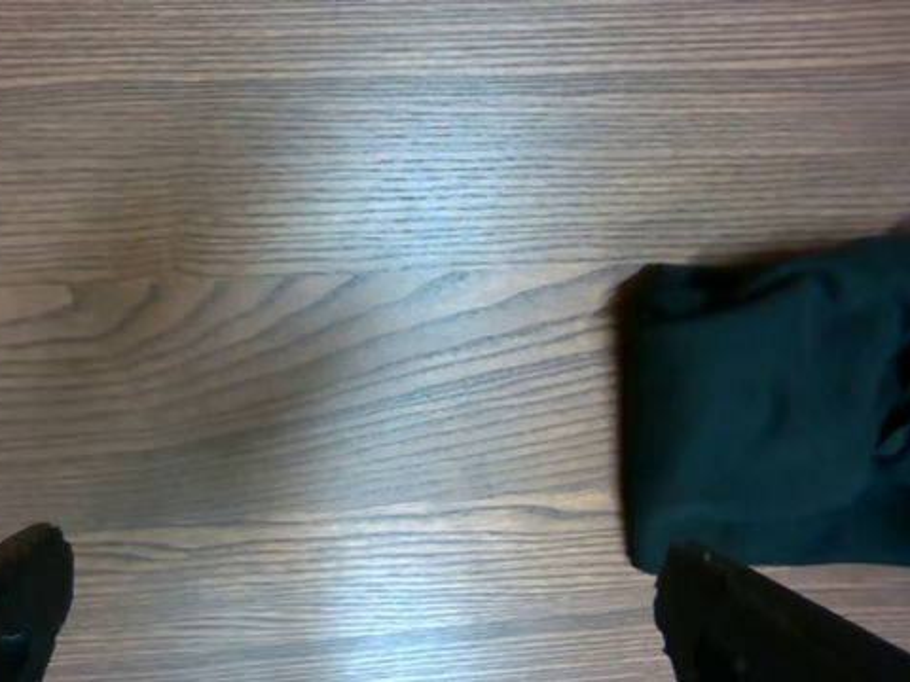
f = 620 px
How far should you strafe to line up with the dark fabric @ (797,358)? Give it in mm.
Right by 224 millimeters

camera to the dark fabric distance pls
Give it in mm.
Approx. 318 millimeters

